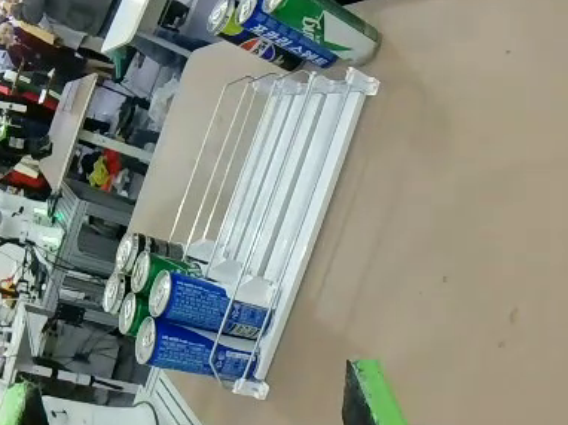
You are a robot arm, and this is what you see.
**Question:** Depth estimate for the point at [223, 125], please.
a) 196.0 cm
b) 920.9 cm
c) 90.4 cm
d) 424.9 cm
**Answer:** c

**Question:** Quick check: how far is the rack at [277, 170] from the point at [406, 232]?
a) 25.2 cm
b) 51.7 cm
c) 12.3 cm
**Answer:** a

**Question:** Figure out whether the point at [52, 330] or the rack at [277, 170] is nearer the camera.
a) the rack at [277, 170]
b) the point at [52, 330]
**Answer:** a

**Question:** What's the camera's distance to the point at [11, 311]?
a) 460.5 cm
b) 158.2 cm
c) 269.9 cm
**Answer:** c

**Question:** Give me the range from the camera to the point at [406, 232].
a) 48.8 cm
b) 26.4 cm
c) 14.3 cm
**Answer:** a

**Question:** distance camera the point at [527, 168]
a) 14.6 cm
b) 39.9 cm
c) 8.8 cm
d) 24.1 cm
**Answer:** b

**Question:** Determine whether the point at [376, 187] is positioned at a distance of less than 40 cm from the camera.
a) No
b) Yes
**Answer:** a

**Question:** If I drew a straight line from the point at [376, 187] to the point at [365, 308], how long would it be?
a) 8.4 cm
b) 4.0 cm
c) 5.8 cm
d) 12.2 cm
**Answer:** d

